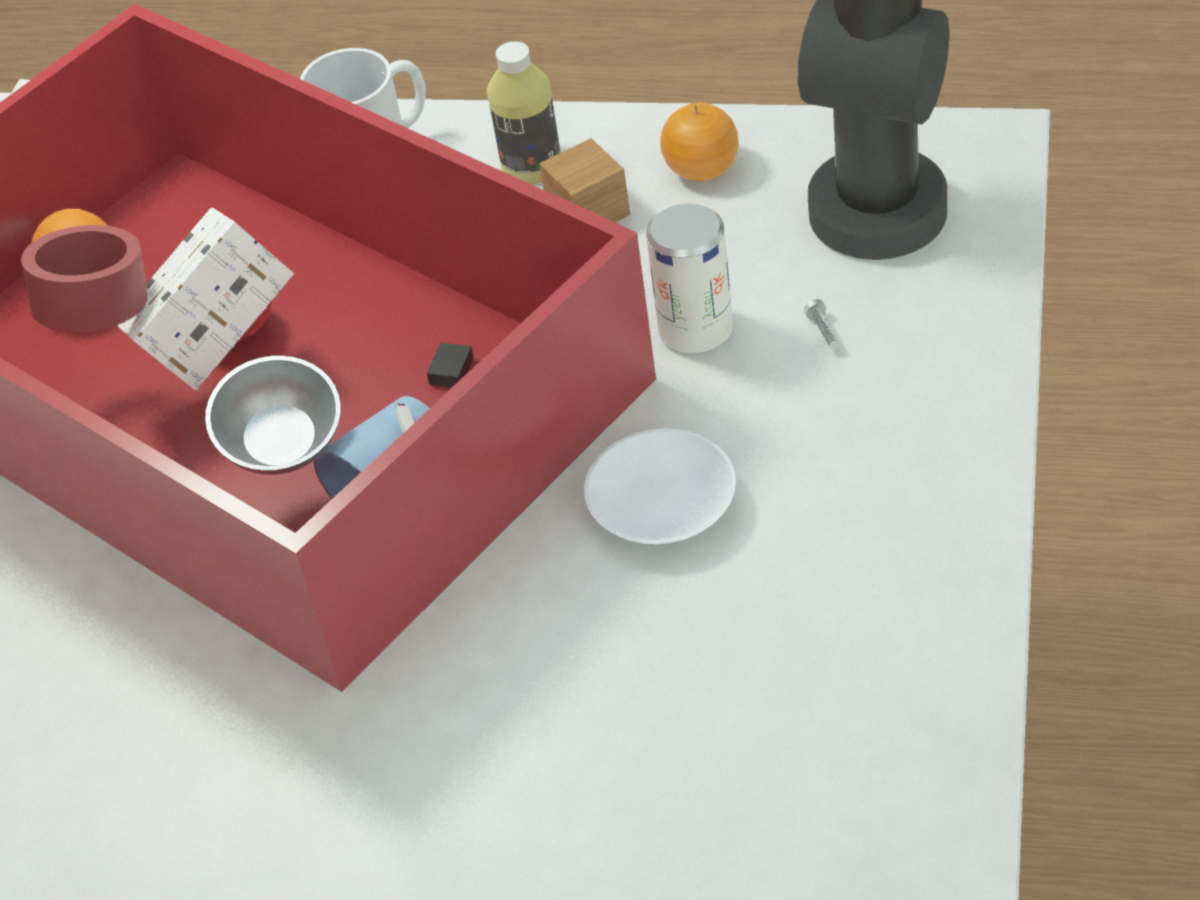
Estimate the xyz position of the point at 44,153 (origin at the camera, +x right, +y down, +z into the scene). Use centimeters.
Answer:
(-51.2, -27.3, 205.2)

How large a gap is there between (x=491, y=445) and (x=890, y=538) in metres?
0.33

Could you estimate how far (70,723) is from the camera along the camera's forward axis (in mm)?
1734

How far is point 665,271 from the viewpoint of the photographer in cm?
186.2

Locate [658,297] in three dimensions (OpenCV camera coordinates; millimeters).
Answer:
(50, -130, 1897)

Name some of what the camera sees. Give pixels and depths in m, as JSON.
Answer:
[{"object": "block", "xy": [449, 364], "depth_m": 1.930}, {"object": "bowl", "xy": [273, 415], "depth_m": 1.824}]

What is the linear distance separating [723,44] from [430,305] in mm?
1523

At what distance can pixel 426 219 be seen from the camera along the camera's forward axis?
196.6 centimetres

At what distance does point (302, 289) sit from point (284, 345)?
72 millimetres

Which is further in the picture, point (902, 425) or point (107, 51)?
point (107, 51)

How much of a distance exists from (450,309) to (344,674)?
41.5 cm

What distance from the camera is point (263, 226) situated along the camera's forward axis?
2103 millimetres

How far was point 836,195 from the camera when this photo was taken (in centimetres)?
199.6

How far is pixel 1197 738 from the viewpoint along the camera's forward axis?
2475 millimetres

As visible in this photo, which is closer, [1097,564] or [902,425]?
[902,425]

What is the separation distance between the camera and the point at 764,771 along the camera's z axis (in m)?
1.63

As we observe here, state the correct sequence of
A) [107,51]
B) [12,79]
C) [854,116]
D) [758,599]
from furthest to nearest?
[12,79]
[107,51]
[854,116]
[758,599]

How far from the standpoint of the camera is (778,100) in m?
3.30
